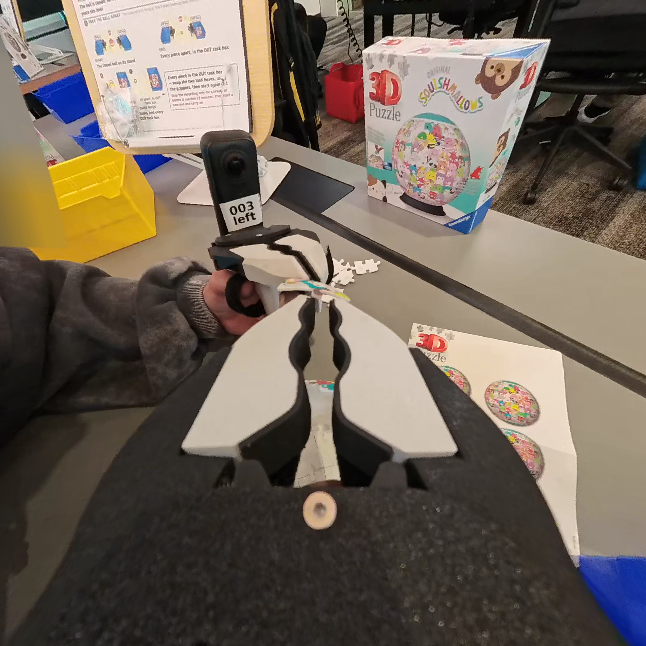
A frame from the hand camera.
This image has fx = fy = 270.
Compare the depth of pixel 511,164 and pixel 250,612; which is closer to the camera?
pixel 250,612
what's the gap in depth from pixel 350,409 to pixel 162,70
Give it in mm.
334
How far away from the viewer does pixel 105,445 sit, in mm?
306
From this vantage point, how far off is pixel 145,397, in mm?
323
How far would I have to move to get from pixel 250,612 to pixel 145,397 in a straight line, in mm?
352
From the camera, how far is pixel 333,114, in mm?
2324
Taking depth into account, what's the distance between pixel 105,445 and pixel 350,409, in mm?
362
